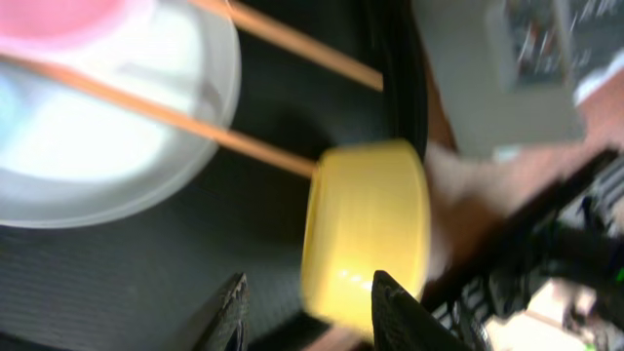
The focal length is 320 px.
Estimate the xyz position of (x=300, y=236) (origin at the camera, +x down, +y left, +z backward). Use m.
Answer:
(0.047, 0.009, -0.248)

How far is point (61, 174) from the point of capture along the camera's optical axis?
0.18 metres

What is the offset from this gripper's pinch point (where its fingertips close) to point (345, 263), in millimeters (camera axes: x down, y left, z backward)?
(9, -17, -61)

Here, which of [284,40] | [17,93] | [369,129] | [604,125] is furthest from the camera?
[604,125]

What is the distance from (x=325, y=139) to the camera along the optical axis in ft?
0.81

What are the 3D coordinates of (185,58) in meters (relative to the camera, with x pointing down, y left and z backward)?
(-0.074, 0.079, -0.197)

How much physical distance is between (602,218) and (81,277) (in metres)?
0.52

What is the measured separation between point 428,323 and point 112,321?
21.5 cm

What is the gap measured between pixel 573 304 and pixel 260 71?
0.50 meters

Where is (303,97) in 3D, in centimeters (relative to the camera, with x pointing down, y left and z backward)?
(-5.8, 0.7, -23.6)

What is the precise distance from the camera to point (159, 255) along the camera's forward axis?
208mm

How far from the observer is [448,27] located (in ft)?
0.82

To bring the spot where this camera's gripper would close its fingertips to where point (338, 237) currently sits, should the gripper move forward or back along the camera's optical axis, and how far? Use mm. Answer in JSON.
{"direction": "forward", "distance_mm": 62}

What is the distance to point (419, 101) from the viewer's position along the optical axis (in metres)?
0.26

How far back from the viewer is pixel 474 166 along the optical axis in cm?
31.9

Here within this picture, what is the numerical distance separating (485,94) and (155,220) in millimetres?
263

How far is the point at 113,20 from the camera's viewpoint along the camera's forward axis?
0.18 metres

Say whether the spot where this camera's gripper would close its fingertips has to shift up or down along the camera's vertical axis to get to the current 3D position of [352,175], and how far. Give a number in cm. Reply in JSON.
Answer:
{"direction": "up", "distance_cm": 3.4}

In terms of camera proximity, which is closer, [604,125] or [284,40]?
[284,40]

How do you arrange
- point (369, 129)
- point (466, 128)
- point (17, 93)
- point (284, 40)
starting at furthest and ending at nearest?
point (466, 128) > point (369, 129) > point (284, 40) > point (17, 93)

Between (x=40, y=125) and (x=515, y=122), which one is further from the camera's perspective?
(x=515, y=122)

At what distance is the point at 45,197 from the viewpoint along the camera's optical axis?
0.569 feet

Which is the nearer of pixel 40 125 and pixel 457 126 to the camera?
pixel 40 125

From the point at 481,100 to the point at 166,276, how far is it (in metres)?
0.27

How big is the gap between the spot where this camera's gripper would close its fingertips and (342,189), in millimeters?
76

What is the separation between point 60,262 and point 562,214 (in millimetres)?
458

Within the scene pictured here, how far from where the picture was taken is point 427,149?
292 millimetres
